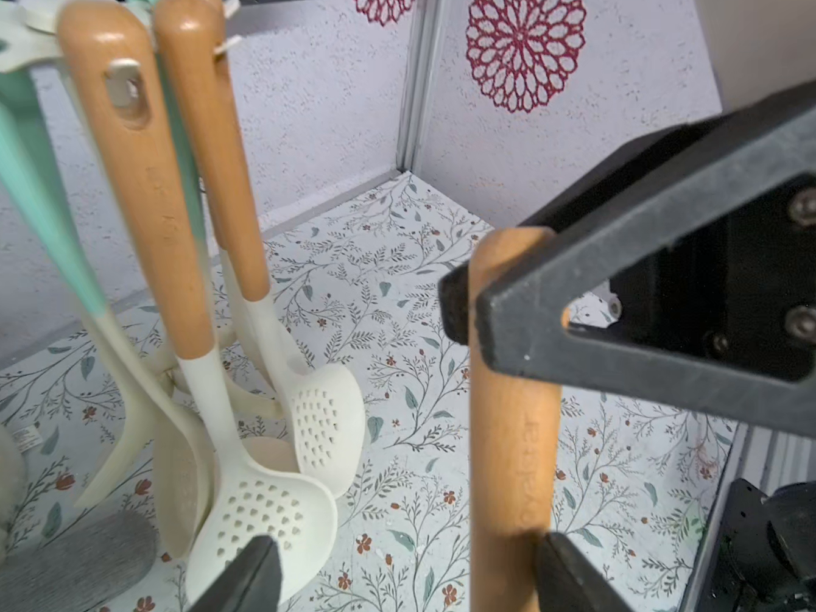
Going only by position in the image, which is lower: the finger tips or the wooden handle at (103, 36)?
In the image, the finger tips appear lower than the wooden handle at (103, 36).
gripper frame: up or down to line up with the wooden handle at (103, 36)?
In the gripper frame, pointing straight at the wooden handle at (103, 36) requires the gripper to move up.
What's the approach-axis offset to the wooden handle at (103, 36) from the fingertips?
The forward distance from the fingertips along the gripper's axis to the wooden handle at (103, 36) is 6.7 centimetres.
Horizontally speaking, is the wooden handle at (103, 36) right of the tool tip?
no
